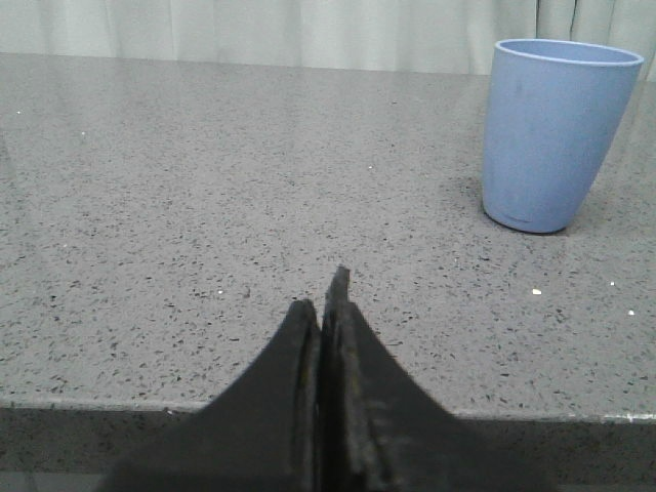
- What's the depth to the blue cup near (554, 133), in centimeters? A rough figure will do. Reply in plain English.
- I'd say 28 cm.
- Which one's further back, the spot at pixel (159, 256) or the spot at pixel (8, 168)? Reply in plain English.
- The spot at pixel (8, 168), I'd say.
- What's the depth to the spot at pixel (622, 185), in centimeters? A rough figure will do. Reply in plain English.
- 39 cm, roughly.
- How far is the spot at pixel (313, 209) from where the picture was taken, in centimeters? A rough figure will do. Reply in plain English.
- Roughly 33 cm from the viewpoint.
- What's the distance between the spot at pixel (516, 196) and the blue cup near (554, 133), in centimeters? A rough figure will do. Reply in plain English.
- The distance is about 5 cm.
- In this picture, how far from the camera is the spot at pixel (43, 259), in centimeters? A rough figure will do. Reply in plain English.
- Roughly 27 cm.
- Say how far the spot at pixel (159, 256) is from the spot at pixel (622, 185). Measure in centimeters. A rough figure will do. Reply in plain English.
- 35 cm
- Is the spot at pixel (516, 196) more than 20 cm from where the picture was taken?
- Yes
